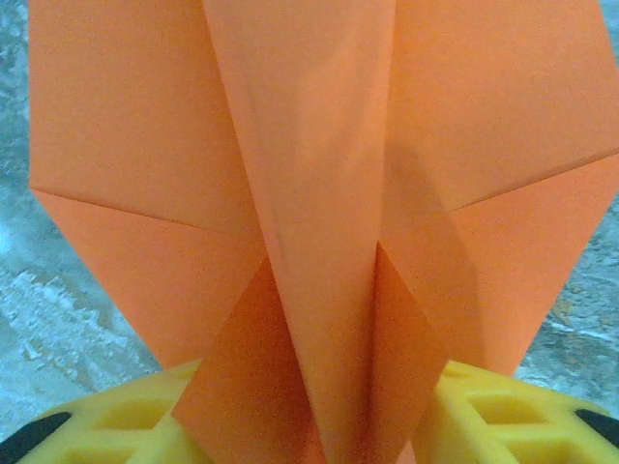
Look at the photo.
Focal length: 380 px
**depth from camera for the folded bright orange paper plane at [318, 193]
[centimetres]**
It's 7.8cm away.

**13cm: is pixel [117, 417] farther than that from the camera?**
no

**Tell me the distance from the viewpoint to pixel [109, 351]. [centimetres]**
Approximately 10.1cm.

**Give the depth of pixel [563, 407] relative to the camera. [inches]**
It's roughly 2.5in from the lens.

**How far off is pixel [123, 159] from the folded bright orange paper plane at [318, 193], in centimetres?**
About 5.0cm apart.

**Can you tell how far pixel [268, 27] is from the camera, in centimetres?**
Somewhere near 7.3cm.

